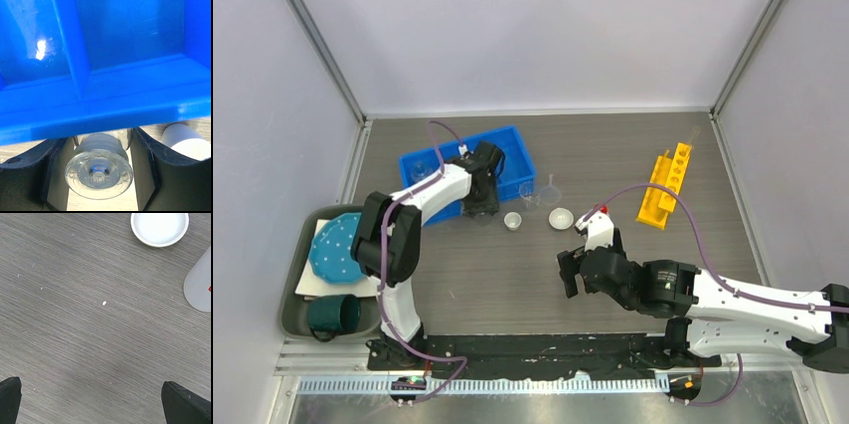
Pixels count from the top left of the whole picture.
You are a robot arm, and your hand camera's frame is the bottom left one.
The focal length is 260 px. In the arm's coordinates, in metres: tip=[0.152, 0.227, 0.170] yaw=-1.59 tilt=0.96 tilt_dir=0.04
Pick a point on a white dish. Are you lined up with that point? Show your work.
White dish: pixel (159, 222)
Where the gripper would land if lowered straight down: (104, 383)
Error right in the picture ≈ 0.066 m
Error up in the picture ≈ 0.191 m
Picture right, in the arm's axes = (cos(yaw), sin(yaw)) = (cos(-1.59), sin(-1.59)) = (-0.019, -1.000)
Picture up, in the arm's axes = (-sin(yaw), cos(yaw)) = (1.000, -0.019)
Move = error right · picture right + error up · picture up = 0.066 · (-0.019, -1.000) + 0.191 · (1.000, -0.019) = (0.190, -0.070) m
Goal = tip + move = (0.152, 0.227) + (0.190, -0.070) = (0.342, 0.157) m
Distance to move = √(0.190² + (-0.070)²) = 0.202 m
Lined up (within 0.02 m)? 0.202 ≥ 0.02, so no
